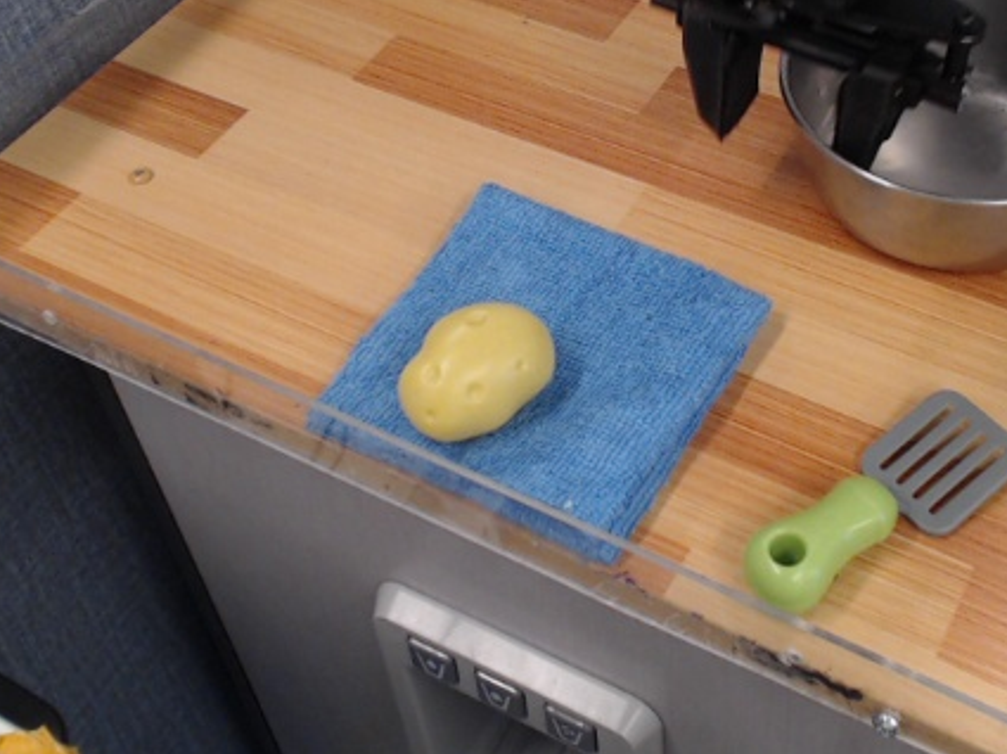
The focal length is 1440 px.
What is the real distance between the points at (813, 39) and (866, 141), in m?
0.03
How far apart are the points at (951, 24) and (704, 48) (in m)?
0.08
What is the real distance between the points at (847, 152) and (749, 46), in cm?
4.8
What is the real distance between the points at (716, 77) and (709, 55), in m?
0.008
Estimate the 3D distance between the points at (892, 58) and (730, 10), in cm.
5.2
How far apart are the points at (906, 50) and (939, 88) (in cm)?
1.5
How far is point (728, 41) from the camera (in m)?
0.43
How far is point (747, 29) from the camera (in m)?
0.44
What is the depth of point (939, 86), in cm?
41.3
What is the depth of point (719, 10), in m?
0.43
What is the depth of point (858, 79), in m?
0.41
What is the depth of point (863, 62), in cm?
41.7
